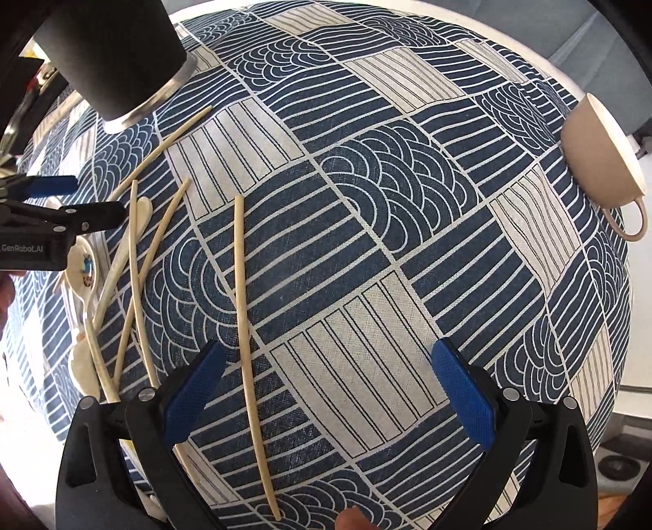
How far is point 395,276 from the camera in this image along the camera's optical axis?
0.116 meters

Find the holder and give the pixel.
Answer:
(110,57)

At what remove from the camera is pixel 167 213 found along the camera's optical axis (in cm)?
12.3

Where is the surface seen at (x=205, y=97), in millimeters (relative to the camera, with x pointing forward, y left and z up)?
(143, 92, 134)

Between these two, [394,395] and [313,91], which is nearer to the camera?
[394,395]

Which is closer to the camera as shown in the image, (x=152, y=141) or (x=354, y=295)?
(x=354, y=295)

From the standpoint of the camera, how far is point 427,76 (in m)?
0.141

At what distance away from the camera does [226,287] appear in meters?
0.117

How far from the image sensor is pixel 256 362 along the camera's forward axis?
0.362 ft

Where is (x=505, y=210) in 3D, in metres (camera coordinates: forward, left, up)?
(0.120, -0.109, 0.037)

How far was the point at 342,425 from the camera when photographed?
4.09 inches

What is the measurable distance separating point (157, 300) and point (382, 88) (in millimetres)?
198

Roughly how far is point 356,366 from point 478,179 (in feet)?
0.417

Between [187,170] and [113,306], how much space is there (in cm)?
10.0

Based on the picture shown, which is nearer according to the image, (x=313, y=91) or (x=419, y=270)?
(x=419, y=270)

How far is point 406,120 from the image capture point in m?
0.133

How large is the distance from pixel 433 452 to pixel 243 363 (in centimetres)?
11.1

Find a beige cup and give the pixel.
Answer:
(599, 163)

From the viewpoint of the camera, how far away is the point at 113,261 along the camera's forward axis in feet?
0.389
